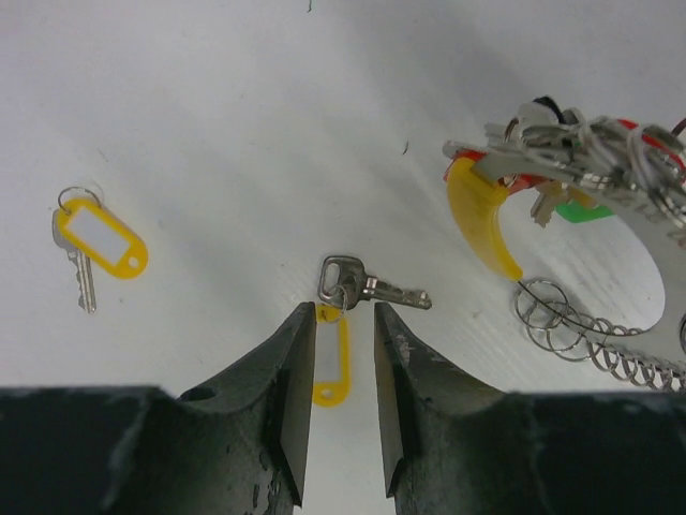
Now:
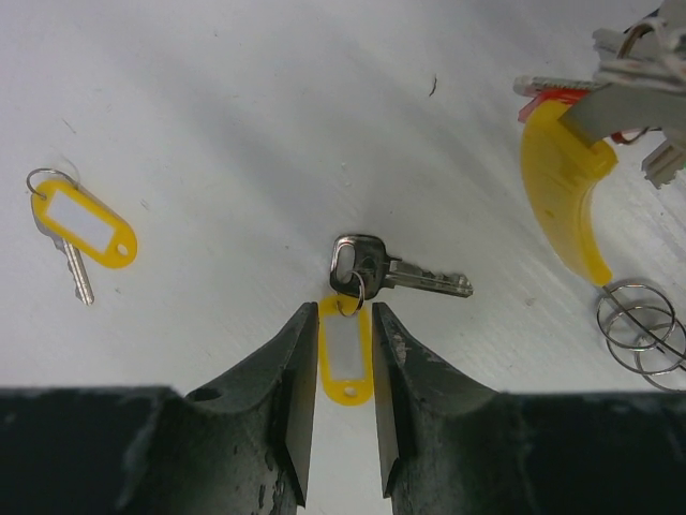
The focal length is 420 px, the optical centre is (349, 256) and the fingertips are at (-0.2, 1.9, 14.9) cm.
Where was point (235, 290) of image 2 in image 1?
[233, 301]
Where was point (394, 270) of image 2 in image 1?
[371, 286]
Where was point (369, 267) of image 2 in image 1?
[350, 283]
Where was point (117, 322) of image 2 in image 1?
[116, 330]
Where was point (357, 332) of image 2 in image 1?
[337, 338]
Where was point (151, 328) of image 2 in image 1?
[149, 336]
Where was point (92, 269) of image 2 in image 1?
[100, 280]
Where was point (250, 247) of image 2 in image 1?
[250, 264]
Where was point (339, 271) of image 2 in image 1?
[326, 285]
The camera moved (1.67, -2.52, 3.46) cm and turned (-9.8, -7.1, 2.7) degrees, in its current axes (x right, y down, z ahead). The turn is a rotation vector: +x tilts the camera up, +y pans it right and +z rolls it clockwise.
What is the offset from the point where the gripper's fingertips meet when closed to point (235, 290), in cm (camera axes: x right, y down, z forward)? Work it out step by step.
Same point in image 1: (233, 301)
Lens distortion: small
With the camera's turn undone = (233, 301) rotated by (9.8, 7.1, -2.7) degrees = (288, 233)
Disparity in y = 233 - 290 = -57 px
Pixels from centre = 233 - 256 = -23 px
Depth = (focal length * move down - pixels from centre * move ahead) / disparity = (420 * (-2.52) - (-23) * 3.46) / (-57) = (-1058.4 - (-79.58)) / (-57) = -978.82 / (-57) = 17.2 cm
Right of the camera = (x - centre x) * depth / focal length = (235 - 349) * 17.2 / 420 = -4.7 cm
Down from the camera = (y - centre y) * depth / focal length = (290 - 256) * 17.2 / 420 = 1.4 cm
Offset = (right, down, depth) - fingertips = (-4.7, 1.4, 17.2) - (-0.2, 1.9, 14.9) = (-4.5, -0.5, 2.3) cm
Between the fingers? no
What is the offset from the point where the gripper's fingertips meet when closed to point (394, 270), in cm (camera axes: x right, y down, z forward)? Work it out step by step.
Same point in image 1: (371, 286)
Lens distortion: small
With the camera's turn undone = (371, 286) rotated by (9.8, 7.1, -2.7) degrees = (424, 211)
Disparity in y = 211 - 270 = -59 px
Pixels from centre = 211 - 256 = -45 px
Depth = (focal length * move down - pixels from centre * move ahead) / disparity = (420 * (-2.52) - (-45) * 3.46) / (-59) = (-1058.4 - (-155.7)) / (-59) = -902.7 / (-59) = 15.3 cm
Right of the camera = (x - centre x) * depth / focal length = (394 - 349) * 15.3 / 420 = 1.6 cm
Down from the camera = (y - centre y) * depth / focal length = (270 - 256) * 15.3 / 420 = 0.5 cm
Offset = (right, down, depth) - fingertips = (1.6, 0.5, 15.3) - (-0.2, 1.9, 14.9) = (1.8, -1.4, 0.4) cm
Between the fingers? maybe
